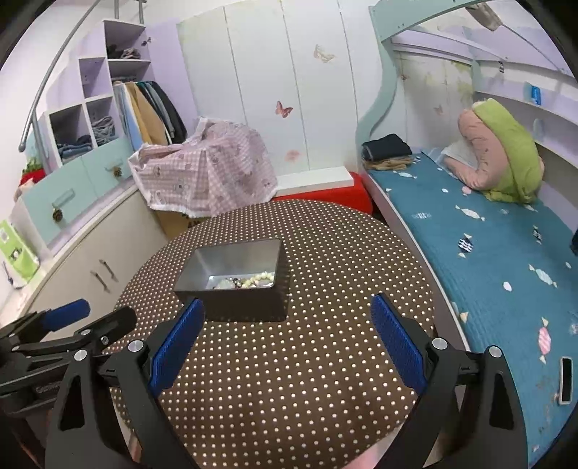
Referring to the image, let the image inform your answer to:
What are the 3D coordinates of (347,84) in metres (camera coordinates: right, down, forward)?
(0.441, -1.103, 1.254)

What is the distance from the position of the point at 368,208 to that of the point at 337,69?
103.1cm

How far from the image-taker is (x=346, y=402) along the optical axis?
17.8 cm

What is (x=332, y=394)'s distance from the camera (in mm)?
189

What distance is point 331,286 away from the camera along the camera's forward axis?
313 millimetres

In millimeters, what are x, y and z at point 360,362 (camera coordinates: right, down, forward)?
(84, 135, 212)

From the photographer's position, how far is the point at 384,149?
1285mm

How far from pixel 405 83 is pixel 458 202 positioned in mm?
1003

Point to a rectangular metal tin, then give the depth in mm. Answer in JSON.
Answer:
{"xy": [235, 303], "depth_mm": 265}

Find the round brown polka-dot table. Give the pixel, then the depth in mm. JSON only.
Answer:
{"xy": [307, 361], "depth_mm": 230}

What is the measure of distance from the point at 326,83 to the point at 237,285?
1.54 m

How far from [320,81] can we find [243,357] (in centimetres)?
164.4

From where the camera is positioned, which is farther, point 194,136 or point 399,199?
point 194,136

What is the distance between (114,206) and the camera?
81.7 cm

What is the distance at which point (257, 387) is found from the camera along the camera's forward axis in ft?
0.69

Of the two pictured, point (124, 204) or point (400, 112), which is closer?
point (124, 204)

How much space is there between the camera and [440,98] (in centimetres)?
116.2

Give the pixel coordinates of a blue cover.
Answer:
(488, 260)

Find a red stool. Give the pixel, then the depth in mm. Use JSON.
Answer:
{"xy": [325, 195], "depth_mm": 1402}

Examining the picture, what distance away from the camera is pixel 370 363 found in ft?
0.68

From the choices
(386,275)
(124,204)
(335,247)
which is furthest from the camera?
(124,204)
